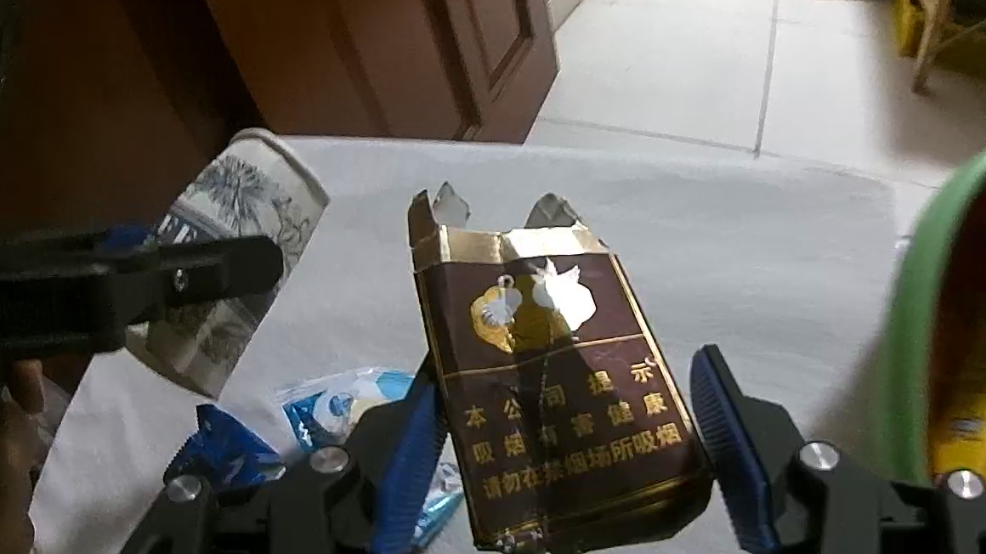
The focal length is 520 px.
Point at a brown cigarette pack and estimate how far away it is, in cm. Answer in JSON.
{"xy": [556, 387], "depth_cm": 10.8}
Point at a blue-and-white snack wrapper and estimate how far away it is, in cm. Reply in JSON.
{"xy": [338, 412], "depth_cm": 20.1}
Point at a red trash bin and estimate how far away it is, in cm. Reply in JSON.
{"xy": [903, 330], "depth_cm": 16.1}
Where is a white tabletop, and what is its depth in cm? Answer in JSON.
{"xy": [663, 252], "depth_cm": 28.0}
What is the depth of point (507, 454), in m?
0.099
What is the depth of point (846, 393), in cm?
21.0
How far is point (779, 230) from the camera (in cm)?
27.8
